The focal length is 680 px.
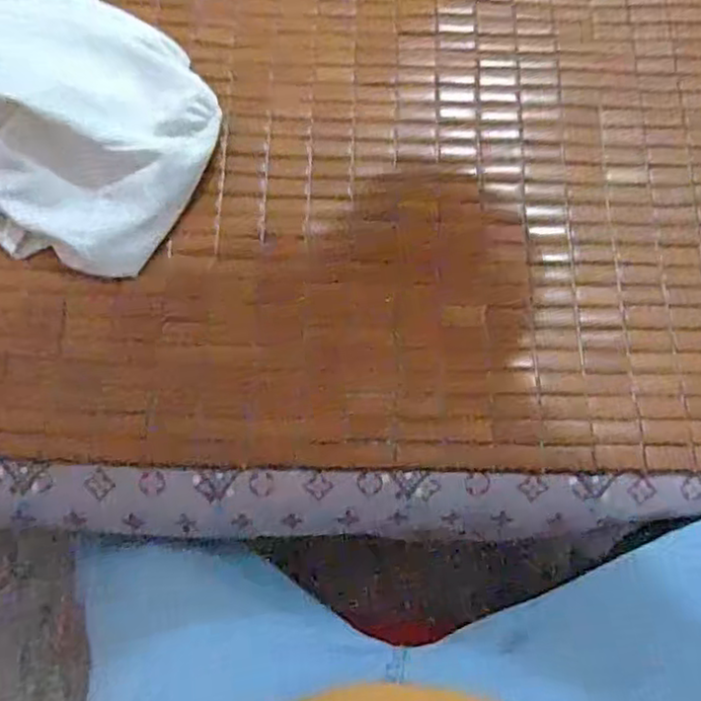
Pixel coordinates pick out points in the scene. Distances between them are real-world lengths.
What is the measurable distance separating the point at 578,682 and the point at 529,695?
0.04 metres

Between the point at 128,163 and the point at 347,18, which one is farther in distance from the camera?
the point at 347,18

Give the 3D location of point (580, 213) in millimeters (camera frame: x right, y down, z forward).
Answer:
(223, -130, 654)

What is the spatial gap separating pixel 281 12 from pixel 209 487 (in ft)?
1.69

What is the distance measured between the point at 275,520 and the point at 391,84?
1.476 ft

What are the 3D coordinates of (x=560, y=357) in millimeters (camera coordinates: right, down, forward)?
(186, 8, 591)

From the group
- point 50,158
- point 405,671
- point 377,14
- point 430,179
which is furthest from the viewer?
point 377,14

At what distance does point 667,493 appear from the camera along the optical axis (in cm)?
54.5

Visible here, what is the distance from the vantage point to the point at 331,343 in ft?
1.99

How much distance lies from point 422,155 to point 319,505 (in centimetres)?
35.5

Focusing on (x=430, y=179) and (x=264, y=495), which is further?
(x=430, y=179)

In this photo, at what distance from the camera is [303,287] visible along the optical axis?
0.62 metres

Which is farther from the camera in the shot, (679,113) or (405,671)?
(679,113)

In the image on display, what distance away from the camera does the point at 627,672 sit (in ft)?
1.59

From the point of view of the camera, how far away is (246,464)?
0.56m

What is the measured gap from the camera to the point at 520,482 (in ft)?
1.82

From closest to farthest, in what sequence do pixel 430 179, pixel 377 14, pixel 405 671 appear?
pixel 405 671
pixel 430 179
pixel 377 14

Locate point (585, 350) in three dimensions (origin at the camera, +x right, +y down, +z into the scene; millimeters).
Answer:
(211, 2, 596)

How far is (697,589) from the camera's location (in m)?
0.49

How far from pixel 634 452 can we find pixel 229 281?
0.38 m

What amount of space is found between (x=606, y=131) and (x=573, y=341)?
0.767 feet

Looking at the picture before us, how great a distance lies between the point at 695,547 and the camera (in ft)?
1.65

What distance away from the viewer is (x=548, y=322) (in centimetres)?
60.7
